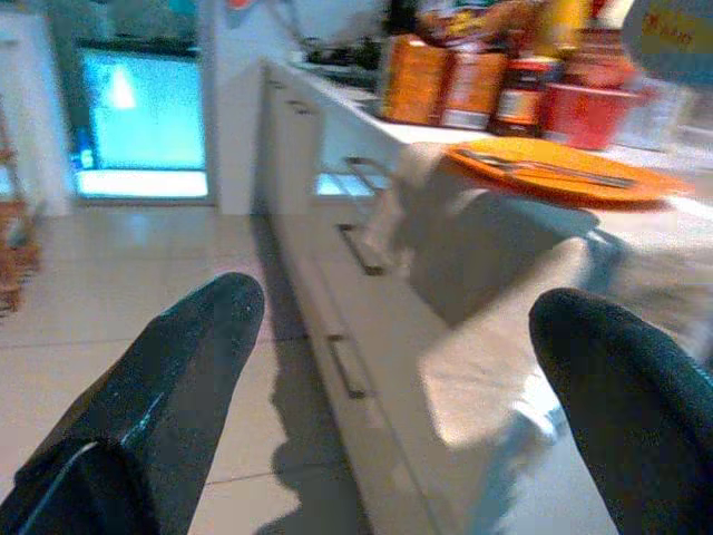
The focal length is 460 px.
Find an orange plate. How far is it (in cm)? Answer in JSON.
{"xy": [557, 173], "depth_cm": 43.5}
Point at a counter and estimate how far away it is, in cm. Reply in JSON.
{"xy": [666, 227], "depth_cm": 35.3}
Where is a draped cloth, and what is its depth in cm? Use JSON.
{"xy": [490, 240], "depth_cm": 37.2}
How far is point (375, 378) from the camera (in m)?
0.705
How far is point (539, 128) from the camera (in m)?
0.674
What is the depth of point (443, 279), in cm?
43.1
